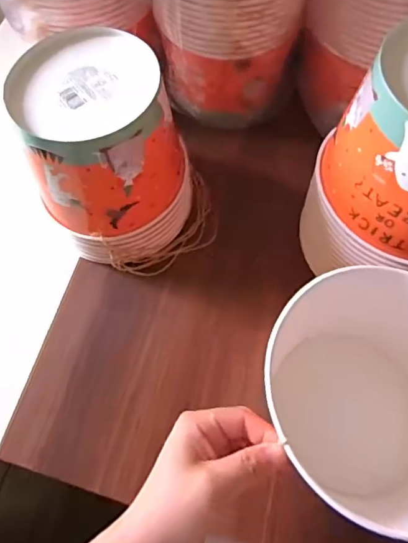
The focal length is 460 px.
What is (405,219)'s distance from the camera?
347 mm

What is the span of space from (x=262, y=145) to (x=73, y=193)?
28.0cm

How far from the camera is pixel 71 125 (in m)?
0.350

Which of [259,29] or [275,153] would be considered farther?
[275,153]

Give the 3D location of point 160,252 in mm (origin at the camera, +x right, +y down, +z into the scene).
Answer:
(-49, -24, 513)

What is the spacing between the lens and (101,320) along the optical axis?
19.25 inches

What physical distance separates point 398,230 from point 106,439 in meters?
0.314

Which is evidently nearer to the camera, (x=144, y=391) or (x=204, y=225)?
(x=144, y=391)

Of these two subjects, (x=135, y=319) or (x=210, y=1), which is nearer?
(x=210, y=1)

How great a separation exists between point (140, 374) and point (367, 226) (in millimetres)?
253

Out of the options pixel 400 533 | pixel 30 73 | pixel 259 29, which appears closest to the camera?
pixel 400 533

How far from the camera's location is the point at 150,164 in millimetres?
404

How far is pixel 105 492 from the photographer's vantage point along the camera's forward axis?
440 millimetres

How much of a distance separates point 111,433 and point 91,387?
0.144 feet

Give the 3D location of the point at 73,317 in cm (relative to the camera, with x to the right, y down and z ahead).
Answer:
(-13.5, 4.5, 48.8)

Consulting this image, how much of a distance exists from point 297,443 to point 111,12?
47.5 centimetres

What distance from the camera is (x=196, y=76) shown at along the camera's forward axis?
49.8cm

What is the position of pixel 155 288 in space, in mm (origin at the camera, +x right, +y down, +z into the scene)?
(-53, 15, 505)

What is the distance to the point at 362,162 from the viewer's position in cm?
34.1

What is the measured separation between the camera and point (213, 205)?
0.535 m

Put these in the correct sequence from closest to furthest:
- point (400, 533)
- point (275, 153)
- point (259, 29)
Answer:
point (400, 533) → point (259, 29) → point (275, 153)

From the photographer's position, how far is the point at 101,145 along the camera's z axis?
0.349 metres

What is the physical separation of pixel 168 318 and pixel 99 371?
0.084 meters
